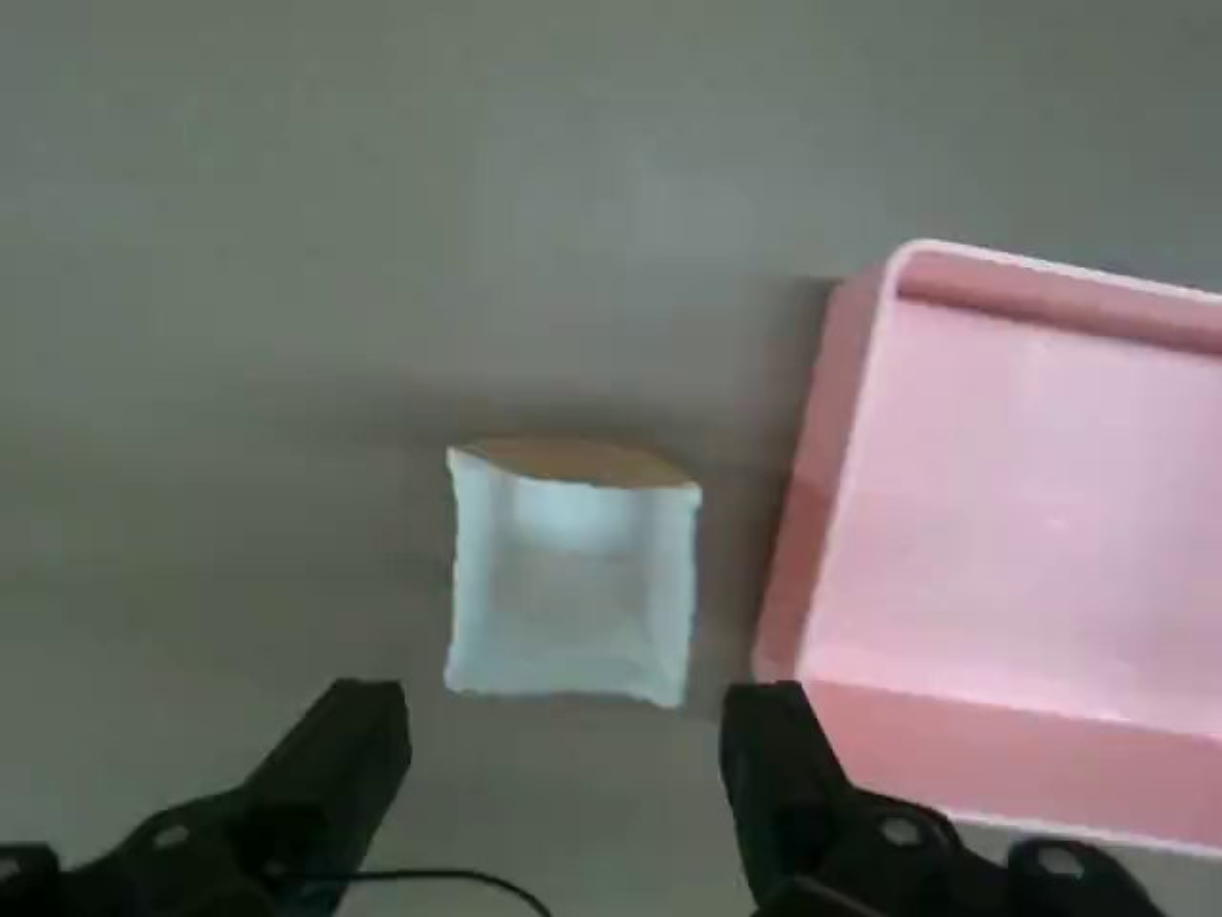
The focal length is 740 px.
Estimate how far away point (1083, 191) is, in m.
0.371
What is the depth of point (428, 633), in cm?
41.3
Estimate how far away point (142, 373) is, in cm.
38.1
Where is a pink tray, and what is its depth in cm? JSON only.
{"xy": [1033, 537], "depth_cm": 40.6}
